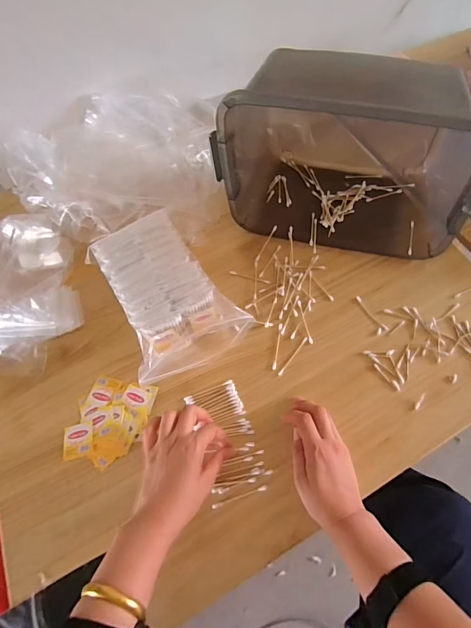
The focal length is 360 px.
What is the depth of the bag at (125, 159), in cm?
65.7
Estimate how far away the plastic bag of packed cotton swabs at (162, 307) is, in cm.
55.8
